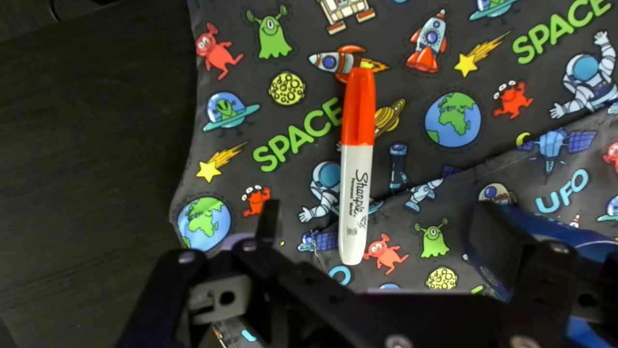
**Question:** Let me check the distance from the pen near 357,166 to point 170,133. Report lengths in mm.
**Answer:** 130 mm

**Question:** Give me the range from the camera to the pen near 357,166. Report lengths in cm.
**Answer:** 24.0 cm

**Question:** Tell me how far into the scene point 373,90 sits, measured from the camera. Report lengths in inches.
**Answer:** 9.2 in

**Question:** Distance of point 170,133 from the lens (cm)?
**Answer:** 24.3 cm

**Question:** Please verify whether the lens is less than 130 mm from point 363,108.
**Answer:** nope

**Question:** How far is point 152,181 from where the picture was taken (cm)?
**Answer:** 24.9 cm

